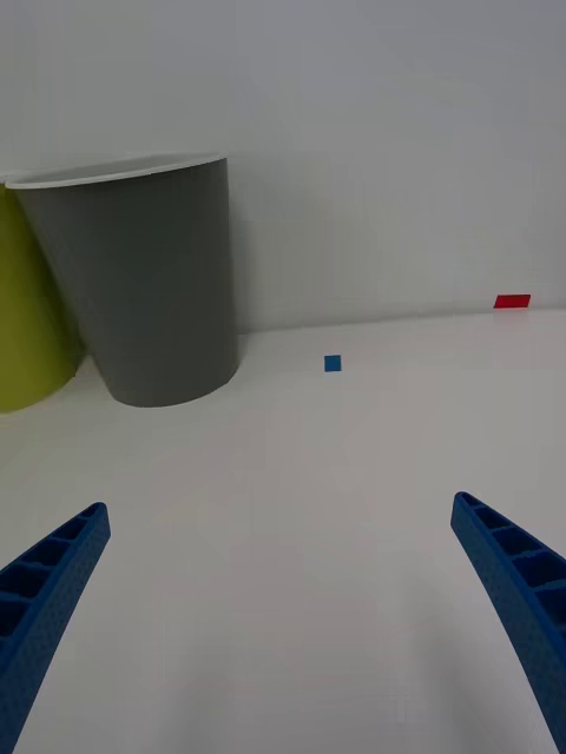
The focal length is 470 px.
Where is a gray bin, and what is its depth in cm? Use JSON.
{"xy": [140, 282], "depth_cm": 41.4}
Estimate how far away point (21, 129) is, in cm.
52.2
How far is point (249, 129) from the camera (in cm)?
50.9
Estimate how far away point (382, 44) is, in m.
0.464
